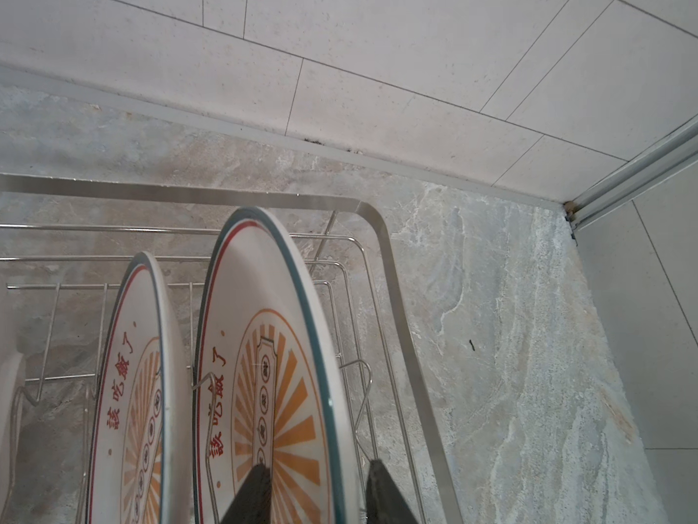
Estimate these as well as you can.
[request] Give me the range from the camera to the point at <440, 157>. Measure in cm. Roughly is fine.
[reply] 47
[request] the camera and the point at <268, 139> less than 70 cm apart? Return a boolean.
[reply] true
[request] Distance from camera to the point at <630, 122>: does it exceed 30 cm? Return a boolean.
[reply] true
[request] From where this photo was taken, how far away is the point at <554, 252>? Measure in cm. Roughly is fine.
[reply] 48
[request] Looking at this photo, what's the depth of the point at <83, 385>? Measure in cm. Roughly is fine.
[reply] 21
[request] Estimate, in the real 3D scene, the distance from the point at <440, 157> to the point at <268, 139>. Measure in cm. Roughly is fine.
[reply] 23
